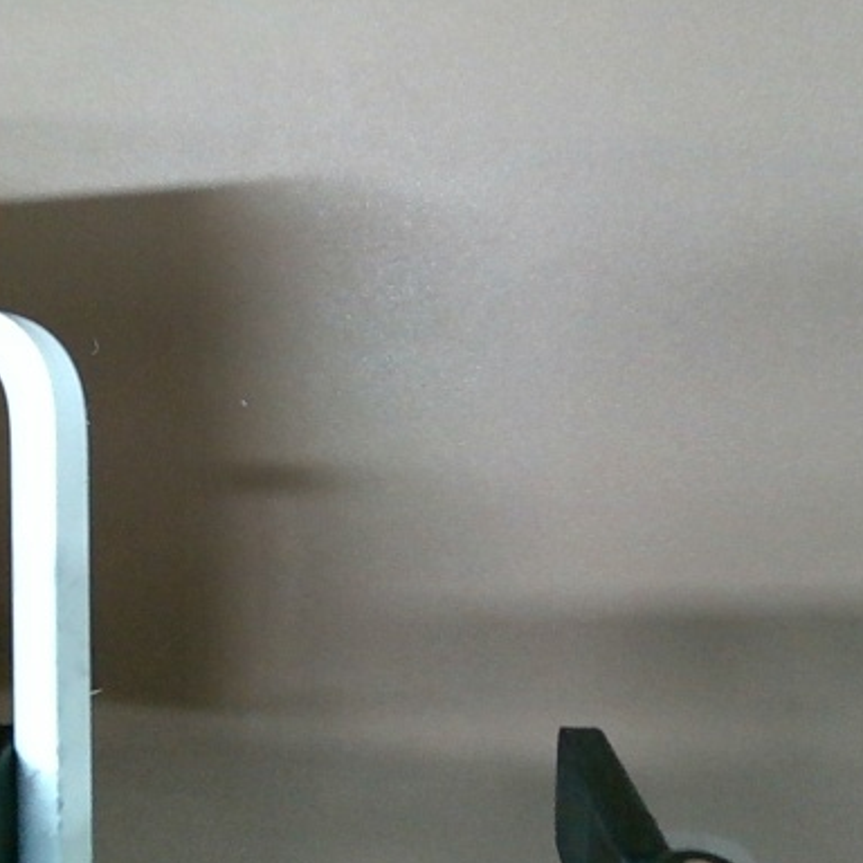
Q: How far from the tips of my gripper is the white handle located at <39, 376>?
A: roughly 8 centimeters
